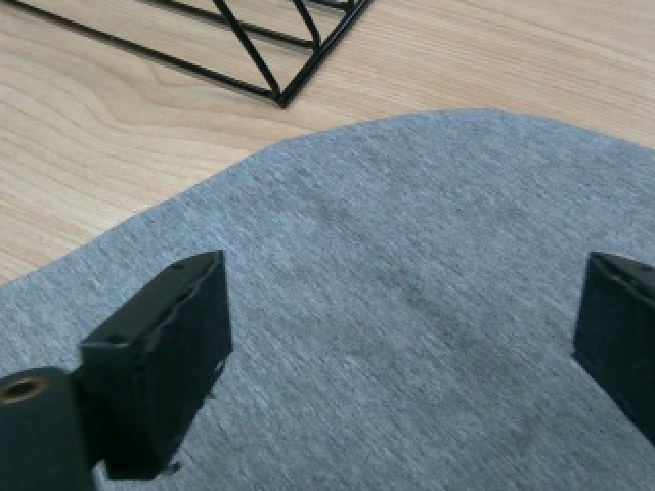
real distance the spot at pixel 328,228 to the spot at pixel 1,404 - 10.2 centimetres
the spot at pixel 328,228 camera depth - 14.9 centimetres
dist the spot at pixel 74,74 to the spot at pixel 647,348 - 23.7 centimetres
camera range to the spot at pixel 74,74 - 20.9 centimetres
